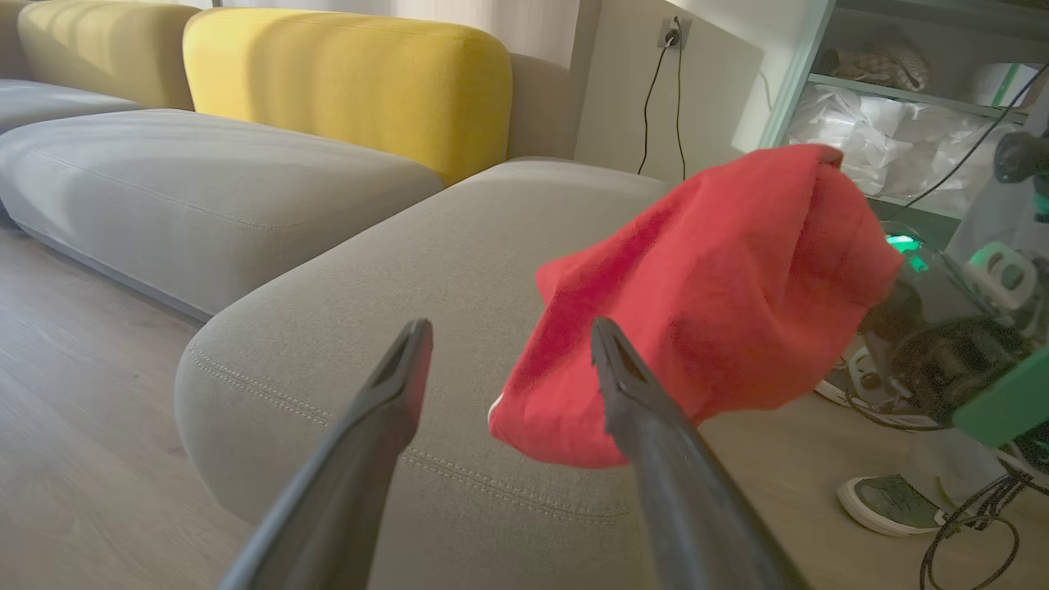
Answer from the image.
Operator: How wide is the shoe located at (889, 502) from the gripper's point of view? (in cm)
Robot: 10.0
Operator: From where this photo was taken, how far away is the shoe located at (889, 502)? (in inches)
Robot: 26.2
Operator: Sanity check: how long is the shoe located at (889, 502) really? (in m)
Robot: 0.149
